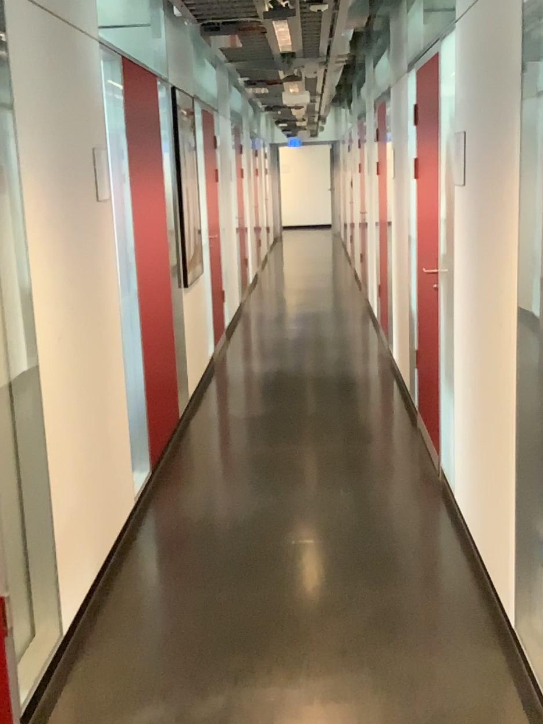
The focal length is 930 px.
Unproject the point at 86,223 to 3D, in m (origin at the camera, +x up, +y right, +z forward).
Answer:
(0.55, -0.74, 3.71)

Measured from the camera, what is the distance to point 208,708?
283 cm

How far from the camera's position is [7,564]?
271 cm

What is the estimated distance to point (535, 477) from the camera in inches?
104

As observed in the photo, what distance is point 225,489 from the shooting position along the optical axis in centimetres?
485

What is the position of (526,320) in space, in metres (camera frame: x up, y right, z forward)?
(0.13, 0.77, 2.82)

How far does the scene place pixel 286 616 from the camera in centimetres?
340

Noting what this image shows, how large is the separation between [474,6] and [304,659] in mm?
2259

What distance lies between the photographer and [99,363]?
12.6 feet

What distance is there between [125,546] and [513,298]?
2083 mm

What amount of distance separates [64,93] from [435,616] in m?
2.33

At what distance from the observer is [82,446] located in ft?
11.6

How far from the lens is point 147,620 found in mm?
3390

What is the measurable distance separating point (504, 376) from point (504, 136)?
2.63 ft

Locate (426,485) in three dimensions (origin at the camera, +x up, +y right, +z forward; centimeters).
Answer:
(-62, 78, 468)

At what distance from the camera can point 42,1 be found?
3130 mm
